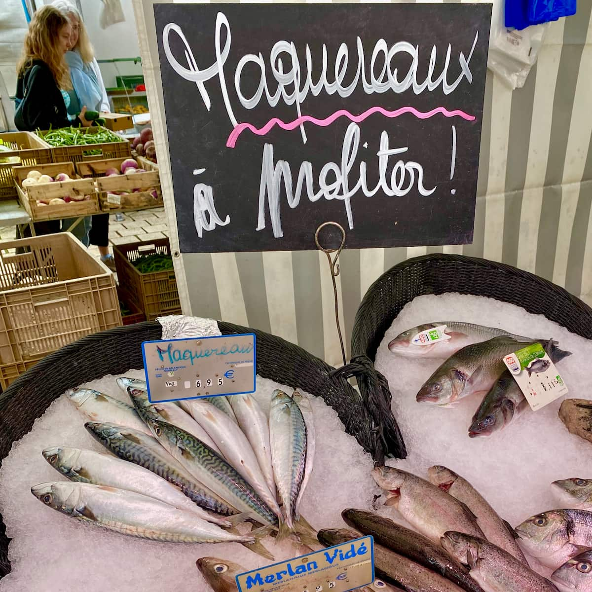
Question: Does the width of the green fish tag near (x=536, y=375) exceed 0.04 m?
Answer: Yes

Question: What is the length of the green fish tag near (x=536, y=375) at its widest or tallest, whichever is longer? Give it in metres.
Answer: Approx. 0.087 m

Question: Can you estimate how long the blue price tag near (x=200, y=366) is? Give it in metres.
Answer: Approx. 0.143 m

